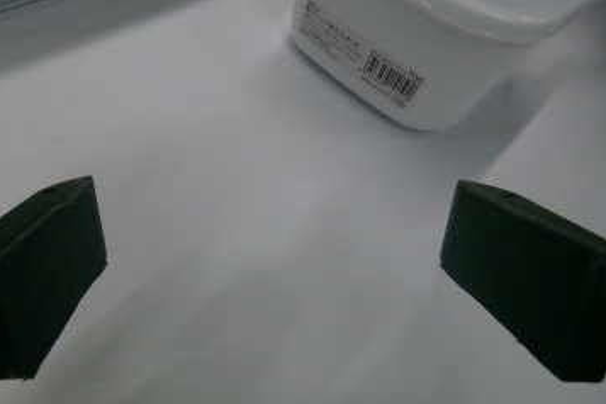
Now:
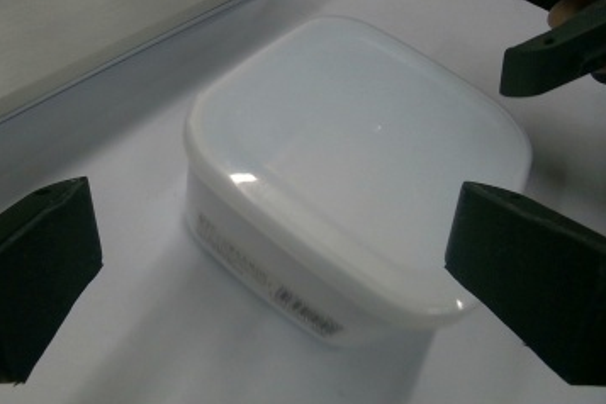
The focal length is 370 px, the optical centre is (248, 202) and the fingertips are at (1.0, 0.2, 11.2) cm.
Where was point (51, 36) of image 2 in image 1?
out of view
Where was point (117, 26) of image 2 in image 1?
out of view
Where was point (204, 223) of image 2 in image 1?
[309, 9]
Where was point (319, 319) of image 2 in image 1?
[402, 80]
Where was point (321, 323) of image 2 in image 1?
[403, 85]
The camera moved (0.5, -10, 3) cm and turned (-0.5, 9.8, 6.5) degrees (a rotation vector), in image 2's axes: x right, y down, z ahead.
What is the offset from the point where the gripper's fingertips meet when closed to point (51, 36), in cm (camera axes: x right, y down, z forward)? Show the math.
Match in image 1: out of view, so can't triangulate
Depth ≈ 20.1 cm
Right of the camera = (x − centre x) × depth ÷ focal length = (51 − 248) × 20.1 ÷ 370 = -10.7 cm
Down from the camera = (y − centre y) × depth ÷ focal length = (36 − 202) × 20.1 ÷ 370 = -9.0 cm
From the fingertips = (right, down, depth) − fingertips = (-10.7, -9.0, 20.1) − (1.0, 0.2, 11.2) = (-11.7, -9.2, 8.9) cm
Between the fingers? no
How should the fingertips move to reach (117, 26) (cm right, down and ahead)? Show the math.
Match in image 1: out of view, so can't triangulate
Depth ≈ 21.8 cm
Right of the camera = (x − centre x) × depth ÷ focal length = (117 − 248) × 21.8 ÷ 370 = -7.7 cm
Down from the camera = (y − centre y) × depth ÷ focal length = (26 − 202) × 21.8 ÷ 370 = -10.4 cm
From the fingertips = (right, down, depth) − fingertips = (-7.7, -10.4, 21.8) − (1.0, 0.2, 11.2) = (-8.7, -10.6, 10.6) cm
Between the fingers? no
